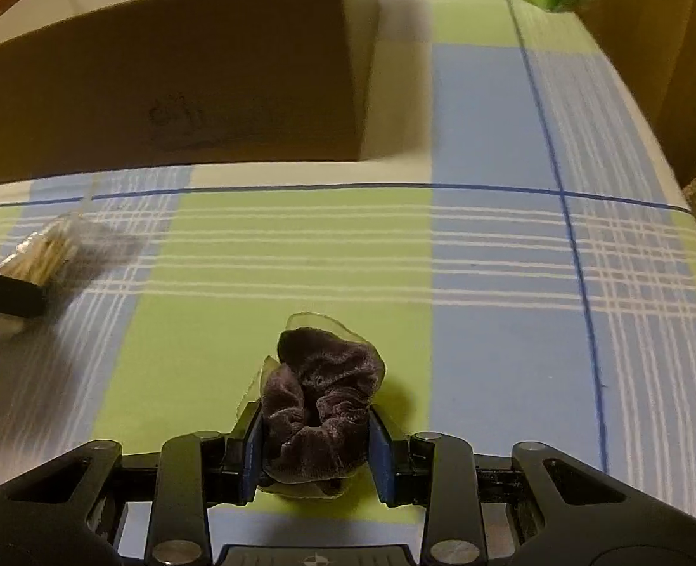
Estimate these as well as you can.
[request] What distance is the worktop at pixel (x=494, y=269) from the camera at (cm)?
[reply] 22.5 cm
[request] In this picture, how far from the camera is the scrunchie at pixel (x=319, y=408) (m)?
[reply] 0.133 m
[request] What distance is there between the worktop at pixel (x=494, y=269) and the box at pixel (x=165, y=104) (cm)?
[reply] 20.4 cm
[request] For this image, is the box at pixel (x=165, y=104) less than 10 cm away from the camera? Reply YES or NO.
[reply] NO
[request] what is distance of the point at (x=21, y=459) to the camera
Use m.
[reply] 0.182 m
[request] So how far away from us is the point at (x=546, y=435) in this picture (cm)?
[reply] 17.5 cm
